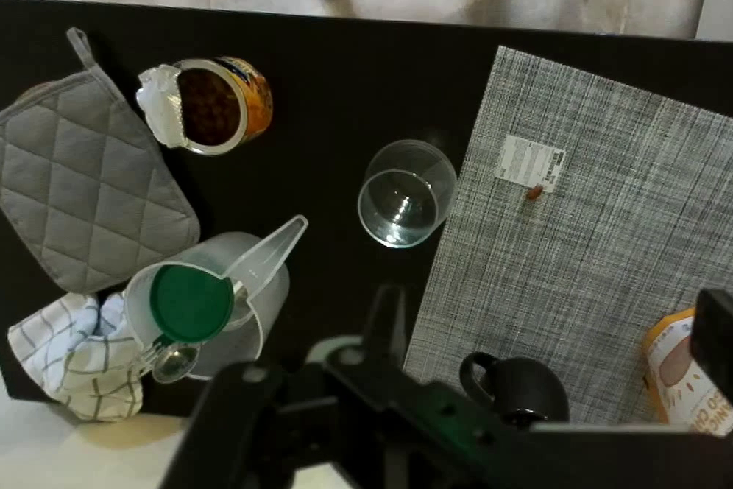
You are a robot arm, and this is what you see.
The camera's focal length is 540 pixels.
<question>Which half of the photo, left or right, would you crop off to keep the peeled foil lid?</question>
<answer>Right.</answer>
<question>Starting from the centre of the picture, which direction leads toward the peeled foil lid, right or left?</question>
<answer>Left.</answer>
